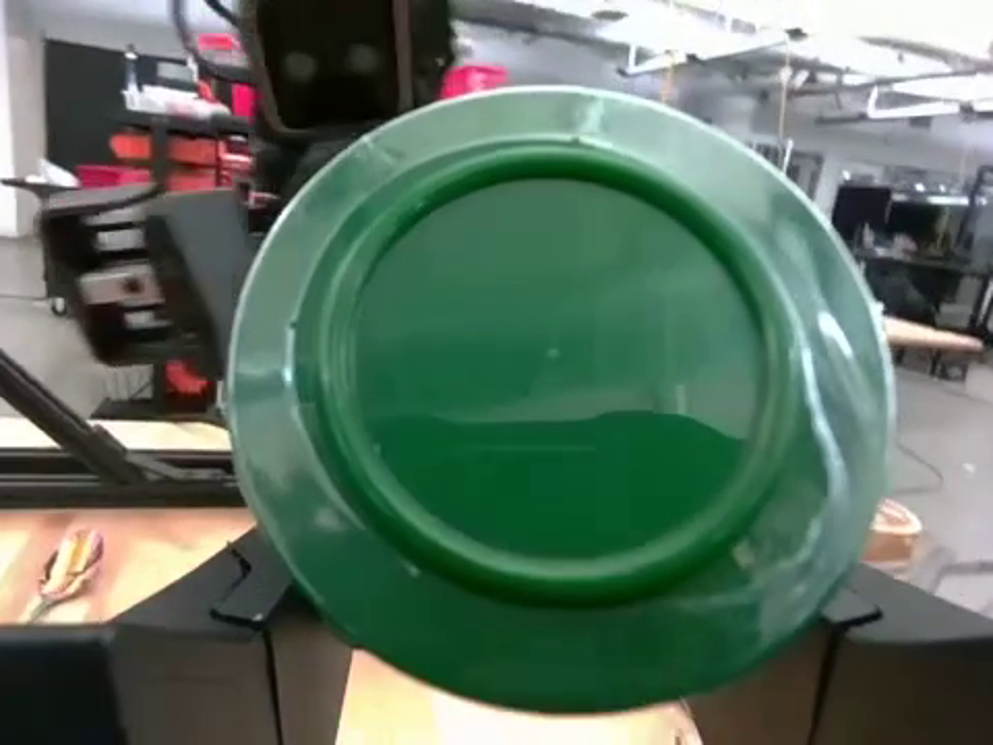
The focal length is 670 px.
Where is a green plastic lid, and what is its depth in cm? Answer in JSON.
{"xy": [557, 483], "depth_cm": 5.9}
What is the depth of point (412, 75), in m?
0.20
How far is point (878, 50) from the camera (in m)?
4.59
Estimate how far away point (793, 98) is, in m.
4.72
